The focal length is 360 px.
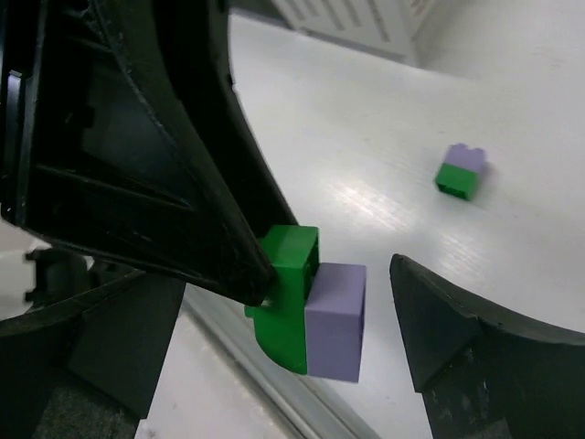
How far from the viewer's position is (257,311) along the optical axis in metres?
0.128

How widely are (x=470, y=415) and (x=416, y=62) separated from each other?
1.248 feet

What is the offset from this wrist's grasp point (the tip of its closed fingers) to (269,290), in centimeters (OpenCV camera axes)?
(-0.5, 0.6, -2.8)

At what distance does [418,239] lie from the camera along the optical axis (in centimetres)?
35.3

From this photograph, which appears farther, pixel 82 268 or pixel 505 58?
pixel 82 268

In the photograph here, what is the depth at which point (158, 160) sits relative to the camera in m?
0.107

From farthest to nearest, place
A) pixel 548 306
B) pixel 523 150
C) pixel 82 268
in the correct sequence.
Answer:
pixel 82 268 → pixel 523 150 → pixel 548 306

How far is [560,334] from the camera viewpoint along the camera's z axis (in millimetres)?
71

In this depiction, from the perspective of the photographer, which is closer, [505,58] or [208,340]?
[505,58]

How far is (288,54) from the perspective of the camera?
1.606ft

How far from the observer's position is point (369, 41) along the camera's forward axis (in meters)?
0.397

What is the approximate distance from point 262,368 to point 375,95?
13.24 inches

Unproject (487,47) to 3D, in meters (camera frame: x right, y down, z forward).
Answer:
(0.191, -0.174, 0.363)

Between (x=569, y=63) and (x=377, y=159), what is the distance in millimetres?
193

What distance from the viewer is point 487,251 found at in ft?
1.057

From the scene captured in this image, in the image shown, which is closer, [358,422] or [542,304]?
[542,304]

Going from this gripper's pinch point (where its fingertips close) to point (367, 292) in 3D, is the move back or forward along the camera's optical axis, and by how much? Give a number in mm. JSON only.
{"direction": "forward", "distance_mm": 216}

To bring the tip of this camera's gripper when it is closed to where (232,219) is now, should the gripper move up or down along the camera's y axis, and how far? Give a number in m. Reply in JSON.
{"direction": "up", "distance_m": 0.018}

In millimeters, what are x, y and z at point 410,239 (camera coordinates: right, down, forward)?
(110, 22, 357)

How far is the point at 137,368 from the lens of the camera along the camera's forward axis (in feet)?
0.353

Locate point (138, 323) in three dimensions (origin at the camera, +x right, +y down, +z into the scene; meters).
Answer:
(-0.049, 0.032, 0.108)

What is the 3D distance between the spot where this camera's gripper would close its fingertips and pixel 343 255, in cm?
24.4

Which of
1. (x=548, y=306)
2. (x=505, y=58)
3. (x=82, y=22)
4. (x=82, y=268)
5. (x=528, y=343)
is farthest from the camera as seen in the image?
(x=82, y=268)

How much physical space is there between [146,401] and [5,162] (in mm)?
84

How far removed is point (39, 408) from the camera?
6.9cm

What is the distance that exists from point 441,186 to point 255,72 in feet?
1.048

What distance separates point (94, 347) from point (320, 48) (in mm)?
461
